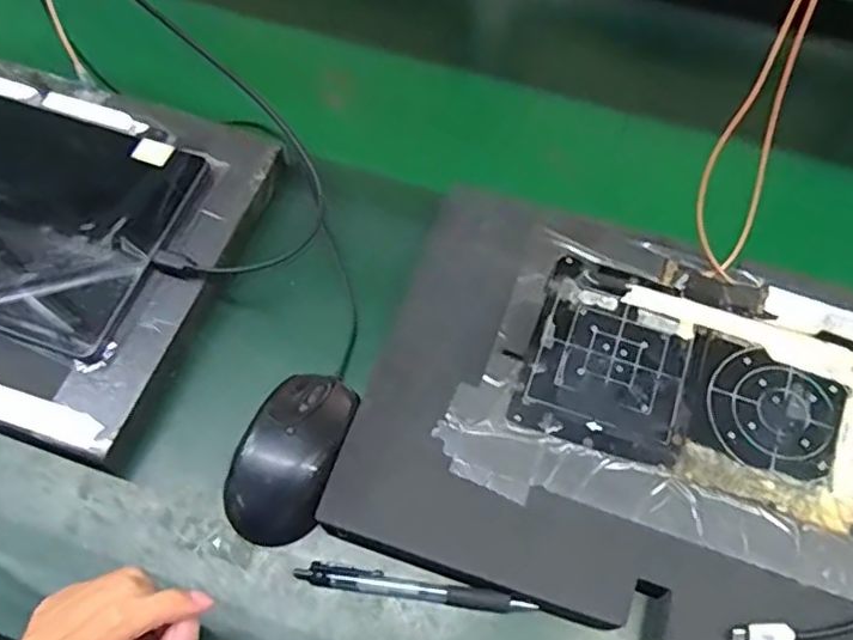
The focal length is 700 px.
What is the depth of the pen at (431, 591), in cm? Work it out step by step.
Edges: (292, 570), (539, 608)
Physical span parallel to the image plane ≈ 14.7 cm
Apparent span = √((539 − 292)² + (608 − 570)²) = 250 px
Depth = focal length × physical span ÷ apparent span = 700 × 14.7 ÷ 250 = 41.2 cm
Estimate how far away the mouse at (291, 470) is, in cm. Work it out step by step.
Edges: (317, 374), (256, 545)
Physical span parallel to the image plane ≈ 11.3 cm
Apparent span = √((317 − 256)² + (545 − 374)²) = 182 px
Depth = focal length × physical span ÷ apparent span = 700 × 11.3 ÷ 182 = 43.5 cm
